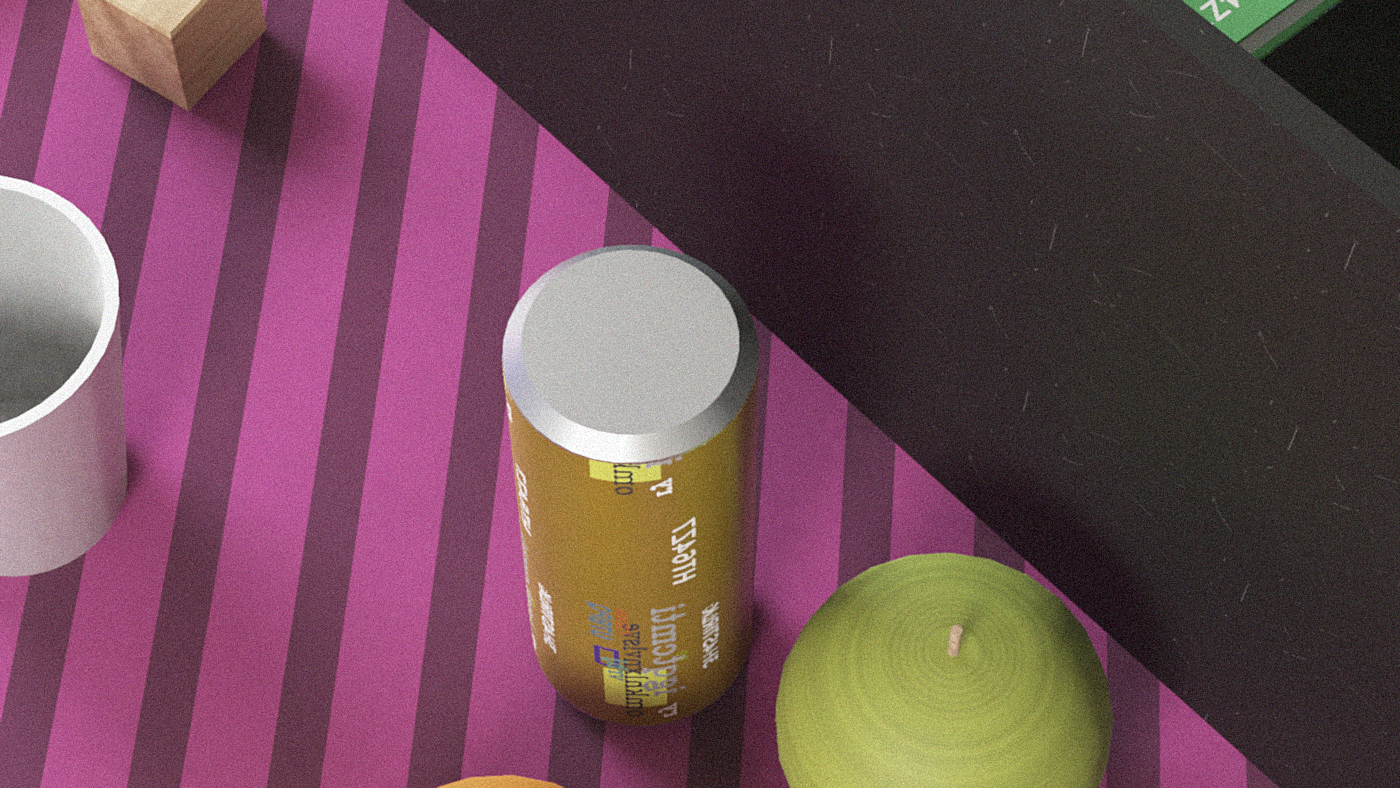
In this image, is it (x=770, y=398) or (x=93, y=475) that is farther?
(x=770, y=398)

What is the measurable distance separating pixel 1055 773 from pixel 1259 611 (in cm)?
5.9

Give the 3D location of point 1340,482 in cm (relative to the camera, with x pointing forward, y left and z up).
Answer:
(63.4, -12.9, -1.8)

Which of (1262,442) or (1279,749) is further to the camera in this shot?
(1279,749)

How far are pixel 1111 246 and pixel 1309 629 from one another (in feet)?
0.330

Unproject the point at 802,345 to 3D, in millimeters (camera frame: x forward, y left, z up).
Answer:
(799, -26, 12)

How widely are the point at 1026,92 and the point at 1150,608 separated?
0.156 metres

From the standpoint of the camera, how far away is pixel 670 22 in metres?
0.742

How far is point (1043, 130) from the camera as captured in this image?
639mm

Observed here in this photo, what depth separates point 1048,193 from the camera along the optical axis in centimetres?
65.3

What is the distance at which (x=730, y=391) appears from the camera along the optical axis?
0.645 metres

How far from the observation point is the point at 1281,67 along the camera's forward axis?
84.8cm

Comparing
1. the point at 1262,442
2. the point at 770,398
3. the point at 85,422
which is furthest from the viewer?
the point at 770,398

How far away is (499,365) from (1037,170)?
0.652 ft

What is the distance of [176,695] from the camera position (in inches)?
29.78

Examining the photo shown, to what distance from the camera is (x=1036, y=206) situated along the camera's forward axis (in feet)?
2.167

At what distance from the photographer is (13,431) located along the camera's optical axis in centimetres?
69.9
